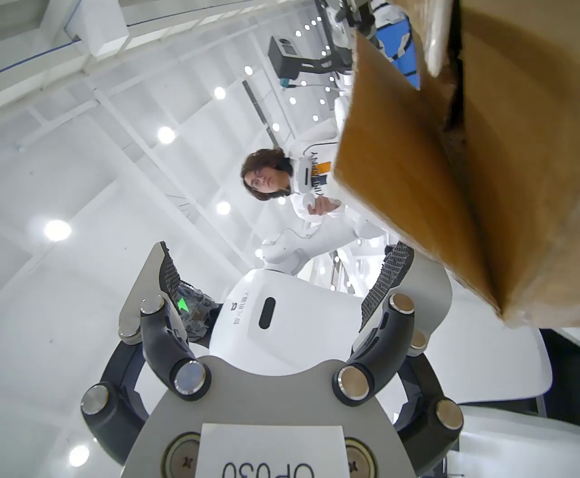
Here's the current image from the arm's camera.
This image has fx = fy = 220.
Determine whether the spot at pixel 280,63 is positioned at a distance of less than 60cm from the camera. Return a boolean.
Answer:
true
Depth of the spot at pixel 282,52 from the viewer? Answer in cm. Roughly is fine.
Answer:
roughly 30cm
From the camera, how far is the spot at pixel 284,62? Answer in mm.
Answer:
roughly 296mm
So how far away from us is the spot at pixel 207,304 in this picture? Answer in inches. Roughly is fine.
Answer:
roughly 24in
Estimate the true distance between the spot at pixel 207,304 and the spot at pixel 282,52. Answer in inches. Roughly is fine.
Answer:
roughly 24in
